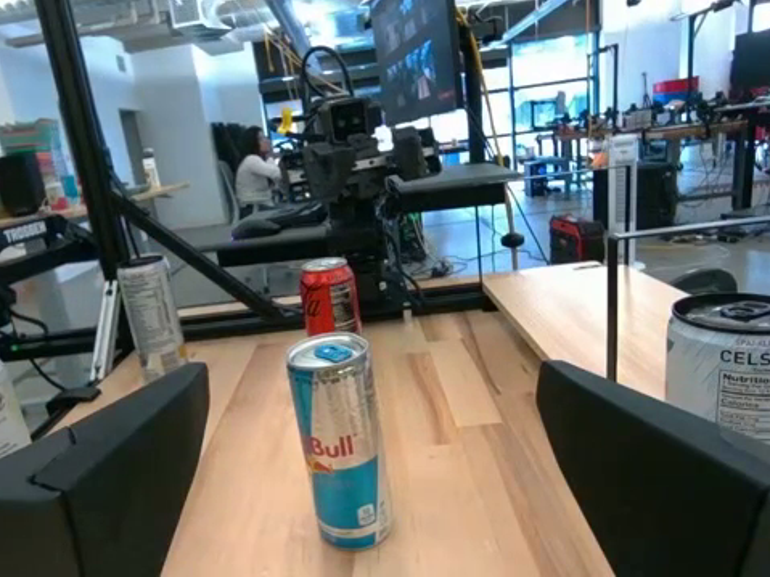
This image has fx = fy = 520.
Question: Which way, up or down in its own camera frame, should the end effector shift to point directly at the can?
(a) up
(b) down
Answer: (b) down

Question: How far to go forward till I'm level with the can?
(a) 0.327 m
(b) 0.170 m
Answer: (b) 0.170 m

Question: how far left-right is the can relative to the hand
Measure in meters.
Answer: 0.005 m to the left.

